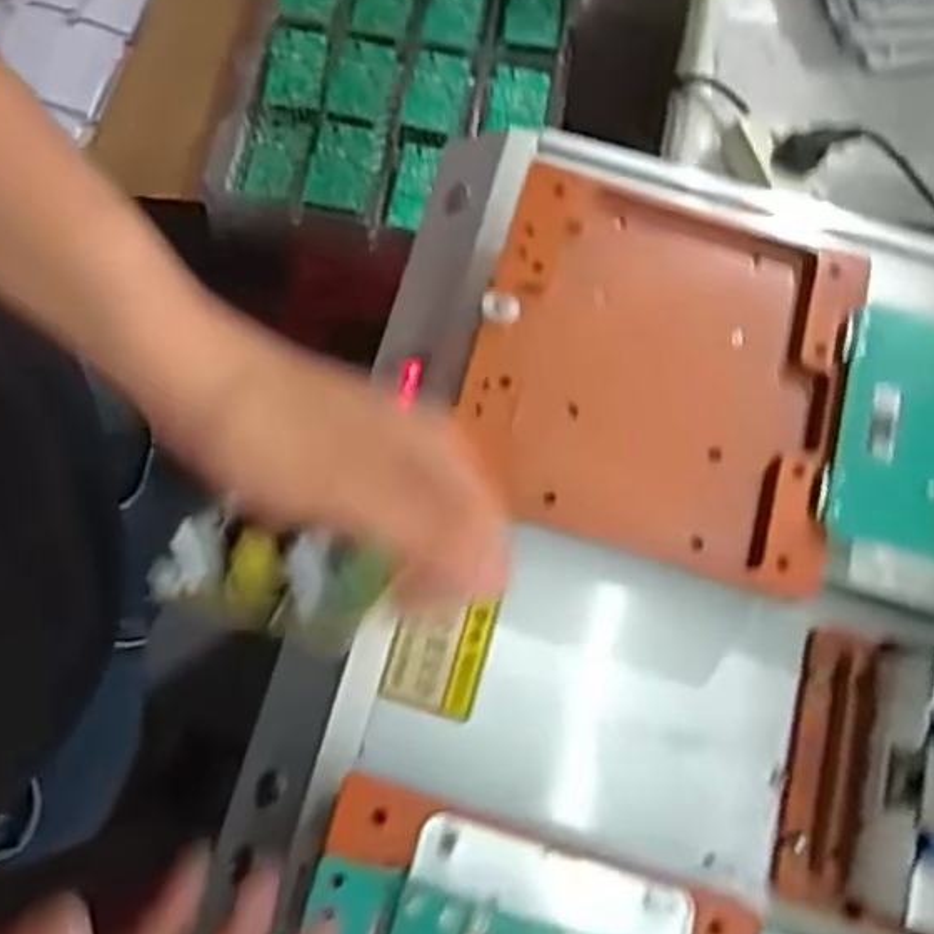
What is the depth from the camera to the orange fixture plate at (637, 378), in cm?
51.5
